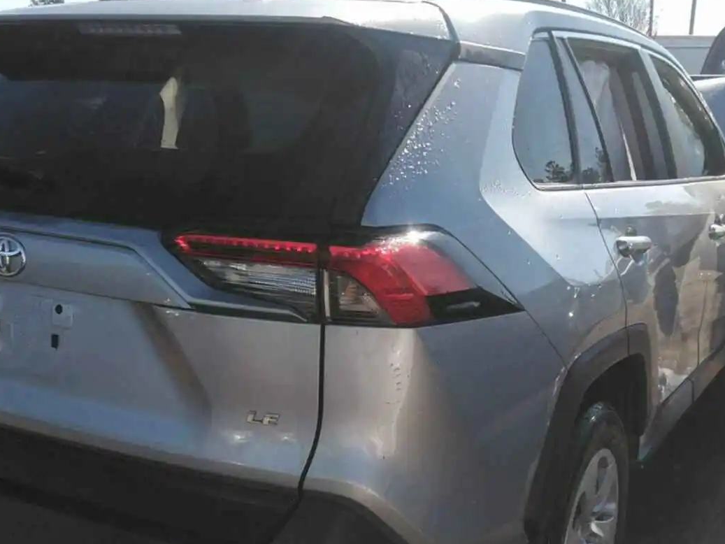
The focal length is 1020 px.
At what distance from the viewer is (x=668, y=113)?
149 inches

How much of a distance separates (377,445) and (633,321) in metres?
1.20

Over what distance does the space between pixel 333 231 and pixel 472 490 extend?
0.64 meters

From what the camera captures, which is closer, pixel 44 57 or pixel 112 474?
pixel 112 474

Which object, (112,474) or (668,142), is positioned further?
(668,142)

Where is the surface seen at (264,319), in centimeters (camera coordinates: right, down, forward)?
(-19, 9, 201)

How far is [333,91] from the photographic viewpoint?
2.21 meters

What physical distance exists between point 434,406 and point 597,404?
849 millimetres

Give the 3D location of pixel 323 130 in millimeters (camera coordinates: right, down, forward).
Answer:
(-81, -294, 2151)

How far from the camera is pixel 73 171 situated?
2.29 m

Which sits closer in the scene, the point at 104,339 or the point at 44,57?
the point at 104,339

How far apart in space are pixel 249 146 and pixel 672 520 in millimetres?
2608

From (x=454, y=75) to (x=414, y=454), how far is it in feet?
2.89

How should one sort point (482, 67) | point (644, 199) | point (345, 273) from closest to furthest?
1. point (345, 273)
2. point (482, 67)
3. point (644, 199)

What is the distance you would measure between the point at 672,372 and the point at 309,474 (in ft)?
6.23

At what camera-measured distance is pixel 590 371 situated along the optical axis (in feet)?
8.49

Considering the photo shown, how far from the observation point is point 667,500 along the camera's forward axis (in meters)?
4.15

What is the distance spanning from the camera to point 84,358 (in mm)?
2192

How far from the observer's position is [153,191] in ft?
7.13

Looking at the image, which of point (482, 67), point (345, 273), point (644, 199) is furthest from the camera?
point (644, 199)

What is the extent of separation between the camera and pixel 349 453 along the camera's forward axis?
6.53 feet

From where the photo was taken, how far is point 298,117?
220cm

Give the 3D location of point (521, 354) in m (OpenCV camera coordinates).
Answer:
(0.36, 0.19, 2.29)
